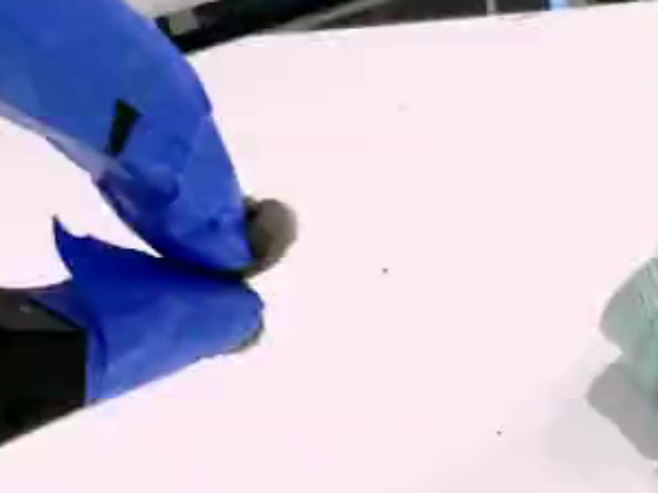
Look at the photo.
Operator: Checking: how far is the surface at 513,434 from my camera right now? Reply in plain English.
Robot: The estimated depth of the surface at 513,434 from the camera is 181 mm.
Operator: Is the surface at 351,364 farther from the camera than the surface at 262,463, or is it the other way around? Reply in plain English.
Robot: From the camera's viewpoint, the farther of the surface at 351,364 and the surface at 262,463 is the surface at 351,364.
Operator: From where this photo was taken, how far away is the surface at 610,467? Reply in plain English.
Robot: The depth of the surface at 610,467 is 165 mm.
Operator: Which lies at a shorter distance from the camera: the surface at 181,474 or the surface at 577,478? Reply in plain English.
Robot: Of the surface at 181,474 and the surface at 577,478, nearest the camera position is the surface at 577,478.
Operator: Range to the surface at 626,487? Reply in plain English.
Robot: The surface at 626,487 is at a depth of 158 mm.
Operator: For the log: distance between the surface at 626,487 and the surface at 262,463? Reply in plain English.
Robot: The straight-line distance between the surface at 626,487 and the surface at 262,463 is 73 mm.
